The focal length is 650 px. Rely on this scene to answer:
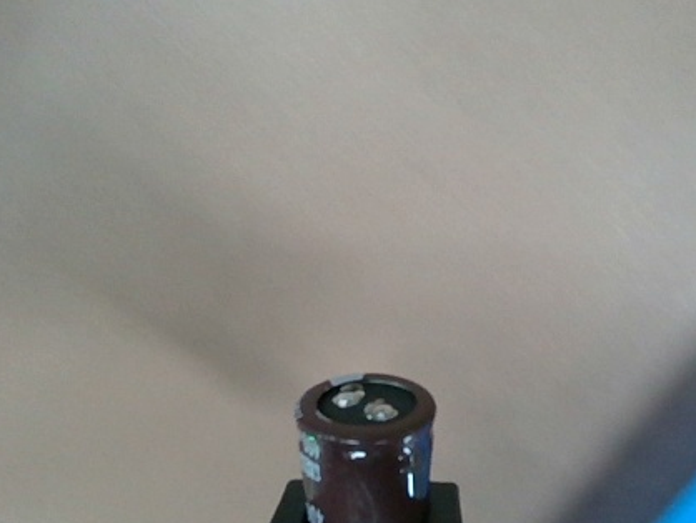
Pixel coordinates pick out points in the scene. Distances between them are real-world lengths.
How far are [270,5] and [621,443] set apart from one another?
0.204 m

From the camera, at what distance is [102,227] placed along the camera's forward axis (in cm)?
24.7

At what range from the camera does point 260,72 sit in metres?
0.227

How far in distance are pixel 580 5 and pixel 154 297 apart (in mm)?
182

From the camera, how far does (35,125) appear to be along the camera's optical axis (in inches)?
9.51

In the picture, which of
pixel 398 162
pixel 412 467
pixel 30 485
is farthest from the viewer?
pixel 30 485

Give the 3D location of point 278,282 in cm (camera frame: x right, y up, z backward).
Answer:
(-2.5, -0.8, -24.2)

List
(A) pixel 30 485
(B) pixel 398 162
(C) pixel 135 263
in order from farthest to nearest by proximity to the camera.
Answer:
(A) pixel 30 485 > (C) pixel 135 263 > (B) pixel 398 162

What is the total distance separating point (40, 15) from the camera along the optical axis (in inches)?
9.18

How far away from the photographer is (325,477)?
5.03 inches

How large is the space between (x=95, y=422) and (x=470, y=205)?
0.171 meters

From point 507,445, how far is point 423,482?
4.86 inches

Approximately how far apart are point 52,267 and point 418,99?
0.490 ft

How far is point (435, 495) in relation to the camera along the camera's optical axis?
0.148 meters

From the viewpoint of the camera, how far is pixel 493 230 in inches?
8.93

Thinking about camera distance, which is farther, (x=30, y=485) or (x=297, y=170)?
(x=30, y=485)

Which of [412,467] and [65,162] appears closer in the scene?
[412,467]

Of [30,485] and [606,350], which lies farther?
[30,485]

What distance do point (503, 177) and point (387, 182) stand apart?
4.1cm

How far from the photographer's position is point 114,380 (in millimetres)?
260

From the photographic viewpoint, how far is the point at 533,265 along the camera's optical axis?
0.746ft

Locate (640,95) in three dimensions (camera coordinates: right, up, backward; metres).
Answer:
(0.098, 0.056, -0.211)

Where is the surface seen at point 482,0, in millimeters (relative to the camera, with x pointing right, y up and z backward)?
(44, 85, -212)
